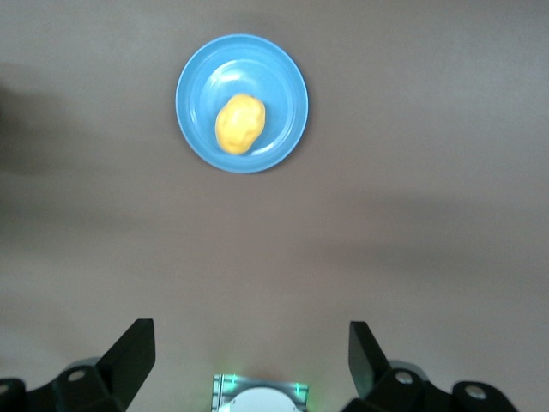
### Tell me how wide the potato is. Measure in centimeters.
approx. 9.1 cm

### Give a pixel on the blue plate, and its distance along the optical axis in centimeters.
(288, 73), 49.4 cm

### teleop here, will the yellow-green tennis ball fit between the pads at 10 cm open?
No yellow-green tennis ball in view, so I can't say.

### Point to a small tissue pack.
I can't answer that: there isn't a small tissue pack in the photo.

